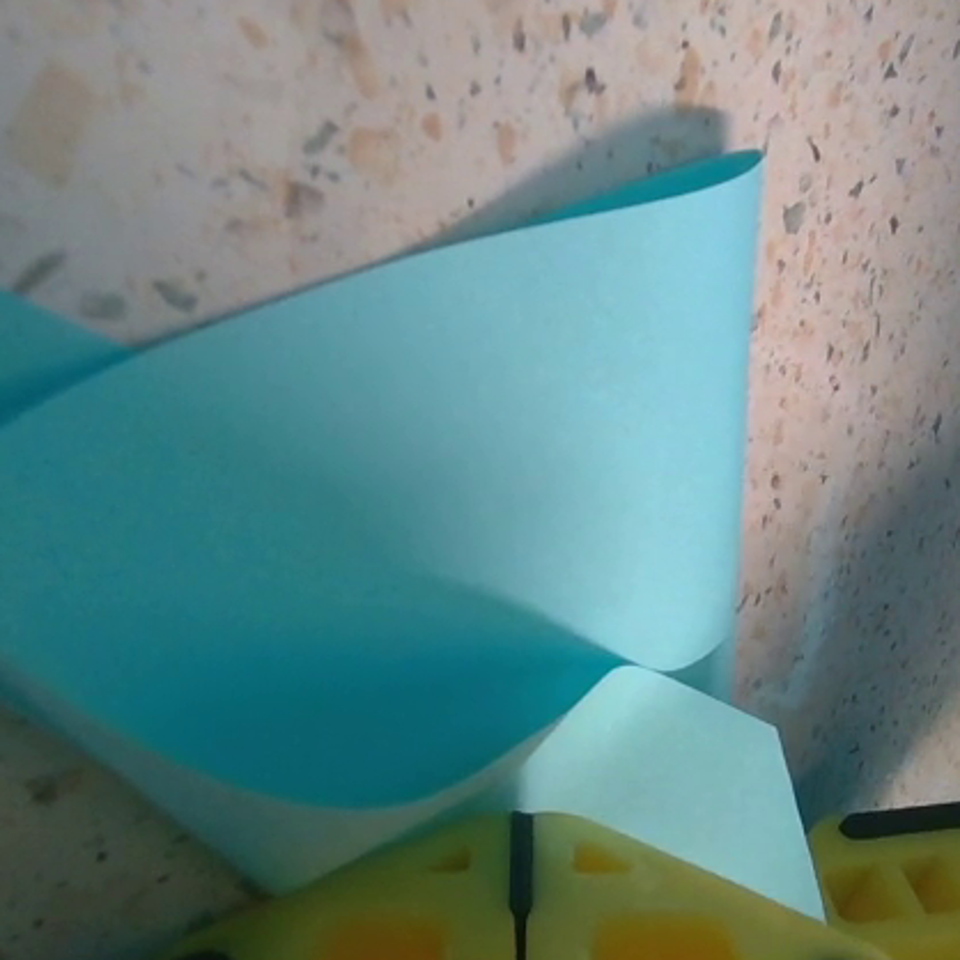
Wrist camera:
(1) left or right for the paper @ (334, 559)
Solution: left
